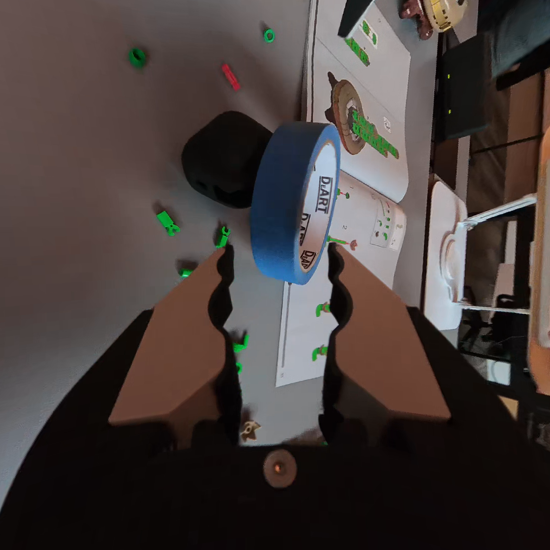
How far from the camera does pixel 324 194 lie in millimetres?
212

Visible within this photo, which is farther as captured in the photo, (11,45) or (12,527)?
(11,45)

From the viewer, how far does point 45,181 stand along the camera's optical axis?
12.9 centimetres

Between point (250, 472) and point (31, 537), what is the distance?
0.118 ft

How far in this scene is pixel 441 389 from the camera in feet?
0.219

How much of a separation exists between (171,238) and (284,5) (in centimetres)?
20.5

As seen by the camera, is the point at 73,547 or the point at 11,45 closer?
the point at 73,547

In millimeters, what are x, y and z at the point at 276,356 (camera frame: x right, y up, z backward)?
(2, -63, -222)

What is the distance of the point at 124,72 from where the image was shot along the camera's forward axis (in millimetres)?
148

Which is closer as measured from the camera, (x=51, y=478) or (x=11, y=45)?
(x=51, y=478)

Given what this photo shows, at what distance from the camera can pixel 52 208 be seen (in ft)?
0.430

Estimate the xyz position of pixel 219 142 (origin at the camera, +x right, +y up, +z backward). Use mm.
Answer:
(-27, 67, -142)

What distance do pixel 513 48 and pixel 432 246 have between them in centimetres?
166.8

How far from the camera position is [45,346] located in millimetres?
131

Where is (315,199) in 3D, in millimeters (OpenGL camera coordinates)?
(32, 58, -217)

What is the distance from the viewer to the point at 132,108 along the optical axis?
15.0 centimetres

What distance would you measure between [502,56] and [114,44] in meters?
1.983

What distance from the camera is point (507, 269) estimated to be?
11.106ft

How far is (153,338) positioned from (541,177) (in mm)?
436

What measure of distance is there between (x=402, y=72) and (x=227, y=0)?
252mm

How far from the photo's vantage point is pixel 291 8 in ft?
0.722
